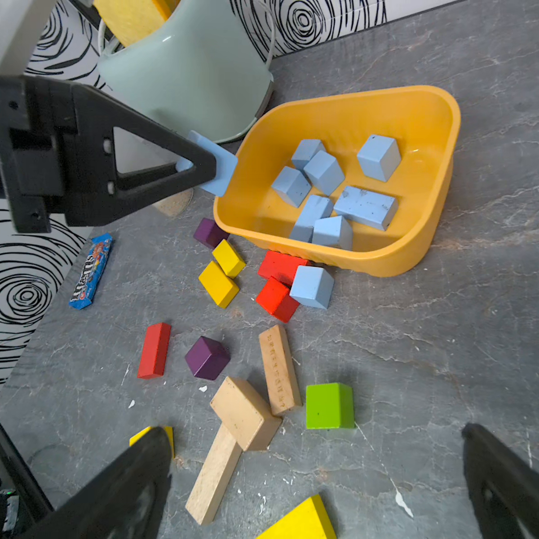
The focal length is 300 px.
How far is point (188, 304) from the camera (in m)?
0.398
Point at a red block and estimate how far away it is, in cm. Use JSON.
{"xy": [152, 367], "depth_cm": 36.1}
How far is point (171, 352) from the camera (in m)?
0.377
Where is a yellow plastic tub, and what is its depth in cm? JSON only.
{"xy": [412, 115], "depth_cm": 28.5}
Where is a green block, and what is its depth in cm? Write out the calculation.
Location: (329, 399)
Opposite edges: (306, 406), (352, 405)
Size in the image = √((352 - 306)² + (406 - 405)²) = 46 px
True size ≈ 3.7 cm
Depth = focal length × true size / size in the image = 300 × 3.7 / 46 = 24.1 cm
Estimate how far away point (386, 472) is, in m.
0.223
